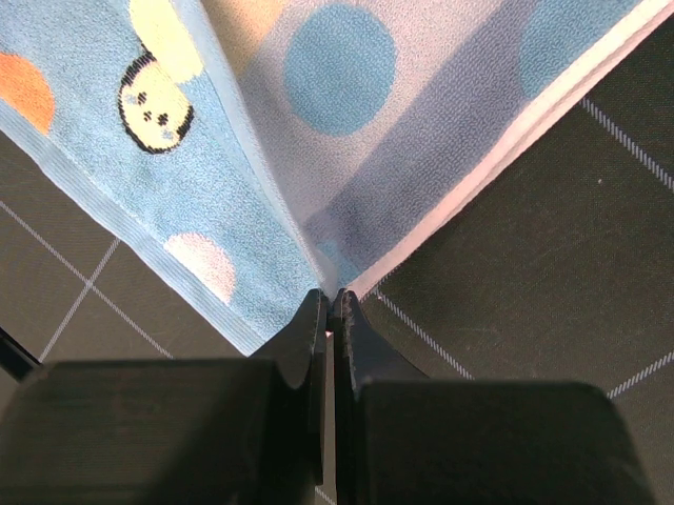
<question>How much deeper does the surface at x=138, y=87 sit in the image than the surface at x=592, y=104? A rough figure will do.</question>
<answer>By about 33 millimetres.</answer>
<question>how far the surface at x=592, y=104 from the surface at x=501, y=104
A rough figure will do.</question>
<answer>My estimate is 34 millimetres.</answer>
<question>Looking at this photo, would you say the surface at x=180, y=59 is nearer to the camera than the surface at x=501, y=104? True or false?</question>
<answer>false</answer>
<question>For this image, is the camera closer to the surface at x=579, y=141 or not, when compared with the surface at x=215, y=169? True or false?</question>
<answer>true</answer>
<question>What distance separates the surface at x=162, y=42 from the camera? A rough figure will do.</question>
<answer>The camera is 169 millimetres from the surface at x=162, y=42.</answer>
